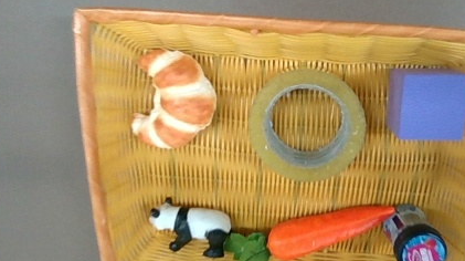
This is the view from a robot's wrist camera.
From the camera's viewpoint, should the tape be moved left or right to close the sideways gap to the croissant?
Answer:
left
A snug case is made for the tape and another for the basket at 450,178. Which case should the gripper reach for to store the tape, the smaller box or the bigger box?
Answer:
the smaller box
If a laser dot intended for the tape fell on the croissant, would the dot be off to the left or right of where it should be?
Answer:
left
Which of the tape or the basket at 450,178 would throw a shadow covering more area if both stood equally far from a single light?
Answer:
the basket
